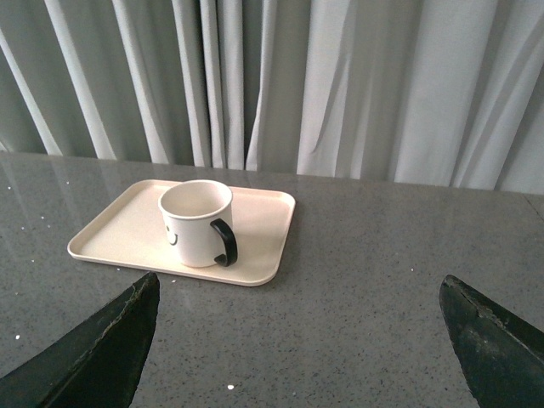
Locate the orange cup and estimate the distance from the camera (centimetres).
Not visible
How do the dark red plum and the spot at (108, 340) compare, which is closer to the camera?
Not in the image
Tell me the distance between the camera and the mug. Round it.
Roughly 40cm
